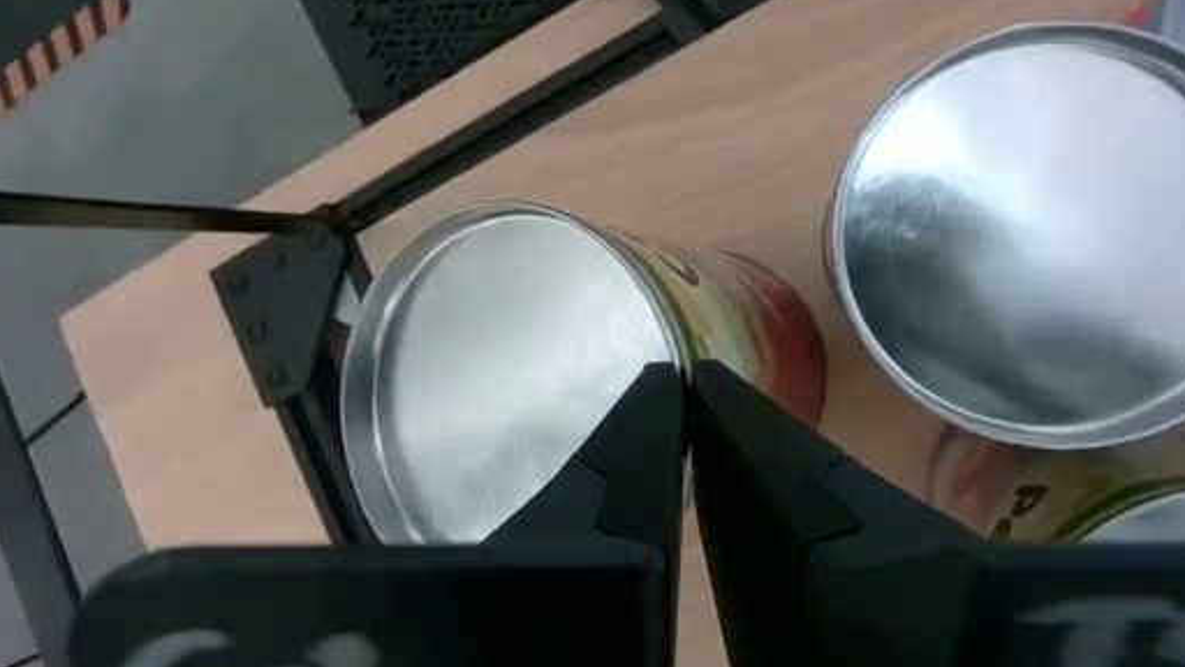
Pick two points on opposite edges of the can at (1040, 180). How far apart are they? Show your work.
Real size ≈ 6.8 cm
Edges: (972, 43), (1166, 430)
Apparent size = √((1166 − 972)² + (430 − 43)²) = 433 px
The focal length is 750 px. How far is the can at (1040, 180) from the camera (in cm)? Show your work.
Distance from the camera = focal length × real size ÷ apparent size = 750 × 6.8 ÷ 433 = 11.8 cm
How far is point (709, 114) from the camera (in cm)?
23.1
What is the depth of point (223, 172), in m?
1.280
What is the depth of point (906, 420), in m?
0.216
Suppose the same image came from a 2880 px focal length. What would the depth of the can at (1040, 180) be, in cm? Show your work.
Distance from the camera = focal length × real size ÷ apparent size = 2880 × 6.8 ÷ 433 = 45.2 cm
